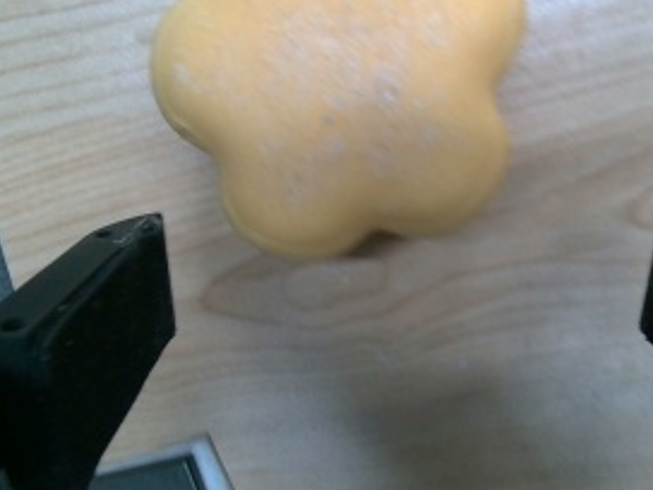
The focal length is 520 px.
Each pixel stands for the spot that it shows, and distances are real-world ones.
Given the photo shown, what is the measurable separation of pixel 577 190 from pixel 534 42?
3.3cm

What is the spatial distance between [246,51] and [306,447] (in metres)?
0.093

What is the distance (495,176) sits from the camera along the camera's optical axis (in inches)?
3.47

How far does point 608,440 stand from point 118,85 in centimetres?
13.9

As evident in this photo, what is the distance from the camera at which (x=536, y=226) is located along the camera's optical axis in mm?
112

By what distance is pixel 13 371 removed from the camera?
6.4 cm

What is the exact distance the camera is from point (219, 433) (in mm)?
132

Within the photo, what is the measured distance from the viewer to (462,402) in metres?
0.122

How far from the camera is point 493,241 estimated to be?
0.114m

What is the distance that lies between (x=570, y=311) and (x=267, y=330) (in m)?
0.069

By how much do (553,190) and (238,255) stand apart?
7.2 centimetres

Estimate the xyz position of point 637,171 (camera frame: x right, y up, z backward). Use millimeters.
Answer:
(66, 16, -106)

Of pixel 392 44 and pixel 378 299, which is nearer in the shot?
pixel 392 44

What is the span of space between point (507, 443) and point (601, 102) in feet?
0.262

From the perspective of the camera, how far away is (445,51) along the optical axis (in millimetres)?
83

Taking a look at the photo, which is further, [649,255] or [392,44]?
[649,255]

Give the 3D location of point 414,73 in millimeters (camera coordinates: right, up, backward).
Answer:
(14, 28, -83)

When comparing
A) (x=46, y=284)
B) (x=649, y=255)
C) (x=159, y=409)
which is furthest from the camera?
(x=159, y=409)

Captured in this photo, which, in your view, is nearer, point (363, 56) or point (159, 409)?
point (363, 56)

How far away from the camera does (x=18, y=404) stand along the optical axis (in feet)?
0.213

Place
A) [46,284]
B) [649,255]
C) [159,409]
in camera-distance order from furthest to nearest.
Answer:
[159,409]
[649,255]
[46,284]

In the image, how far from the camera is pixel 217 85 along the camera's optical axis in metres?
0.087

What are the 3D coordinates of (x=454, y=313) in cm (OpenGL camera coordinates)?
(2.9, -1.6, -11.8)
